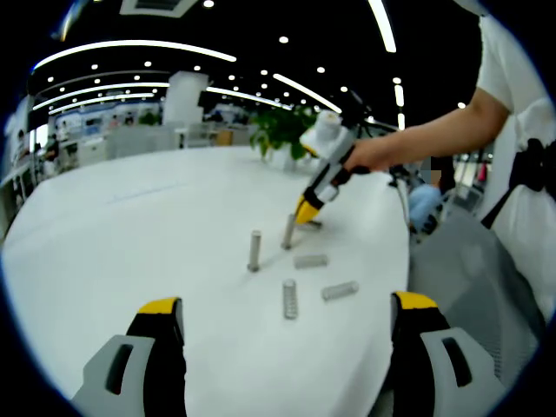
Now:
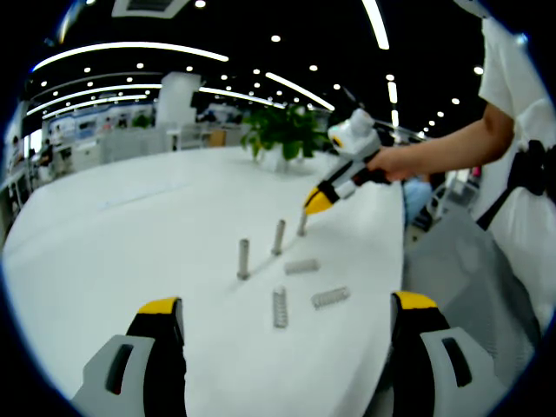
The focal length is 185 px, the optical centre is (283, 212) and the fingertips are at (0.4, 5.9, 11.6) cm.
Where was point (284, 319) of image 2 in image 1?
[294, 310]
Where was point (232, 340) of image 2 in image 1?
[241, 332]
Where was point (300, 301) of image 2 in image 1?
[309, 294]
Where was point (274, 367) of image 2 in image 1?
[283, 359]
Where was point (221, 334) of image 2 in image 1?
[229, 326]
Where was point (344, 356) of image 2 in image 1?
[352, 349]
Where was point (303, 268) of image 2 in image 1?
[313, 262]
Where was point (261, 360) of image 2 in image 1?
[271, 351]
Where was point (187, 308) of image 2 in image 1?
[188, 307]
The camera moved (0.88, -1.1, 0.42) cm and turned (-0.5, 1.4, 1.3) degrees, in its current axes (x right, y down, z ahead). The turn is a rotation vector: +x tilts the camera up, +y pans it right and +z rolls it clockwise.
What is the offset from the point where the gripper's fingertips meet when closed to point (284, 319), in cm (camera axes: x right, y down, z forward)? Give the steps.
In image 1: (294, 310)
Lens distortion: too large to triangulate
Estimated depth: about 18.2 cm
Right of the camera: about 0.1 cm
Down from the camera: about 11.9 cm
Offset = (right, down, depth) - fingertips = (0.1, 11.9, 18.2) - (0.4, 5.9, 11.6) = (-0.3, 6.0, 6.6) cm
Is that point where the fingertips would close? no
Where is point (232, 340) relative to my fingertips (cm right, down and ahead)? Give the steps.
In image 1: (241, 332)
Lens distortion: too large to triangulate
Estimated depth: about 14.6 cm
Right of the camera: about -5.1 cm
Down from the camera: about 12.7 cm
Offset = (right, down, depth) - fingertips = (-5.1, 12.7, 14.6) - (0.4, 5.9, 11.6) = (-5.5, 6.8, 3.0) cm
Is that point where the fingertips would close? no
